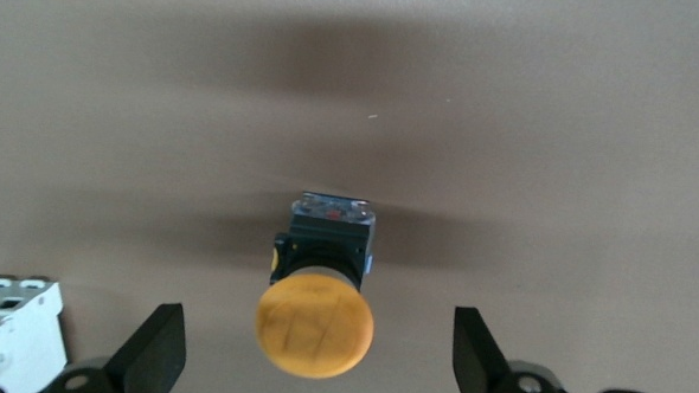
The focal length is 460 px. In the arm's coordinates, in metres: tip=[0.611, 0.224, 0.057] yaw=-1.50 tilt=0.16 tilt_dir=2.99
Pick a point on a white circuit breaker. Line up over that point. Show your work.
White circuit breaker: pixel (13, 332)
Spot straight below the gripper: (323, 318)
Offset right in the picture ≈ -0.143 m
Offset up in the picture ≈ -0.029 m
Picture right, in the arm's axes = (cos(yaw), sin(yaw)) = (cos(-1.50), sin(-1.50)) = (0.071, -0.997)
Picture up, in the arm's axes = (-sin(yaw), cos(yaw)) = (0.997, 0.071)
Move = offset right · picture right + offset up · picture up = -0.143 · (0.071, -0.997) + (-0.029) · (0.997, 0.071) = (-0.039, 0.141) m
Goal = tip + move = (0.611, 0.224) + (-0.039, 0.141) = (0.572, 0.365) m
Length of the move = √((-0.039)² + 0.141²) = 0.146 m
Lined up to begin with (within 0.02 m)? 0.146 ≥ 0.02, so no
